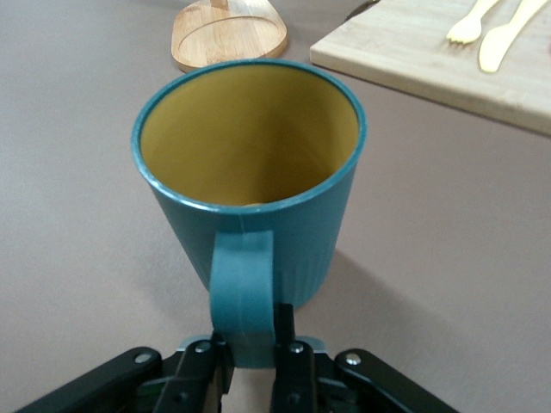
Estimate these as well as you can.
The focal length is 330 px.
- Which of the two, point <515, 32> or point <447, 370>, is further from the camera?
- point <515, 32>
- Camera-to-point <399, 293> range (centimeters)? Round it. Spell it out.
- eighteen centimetres
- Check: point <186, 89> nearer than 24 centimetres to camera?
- yep
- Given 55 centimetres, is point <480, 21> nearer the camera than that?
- yep
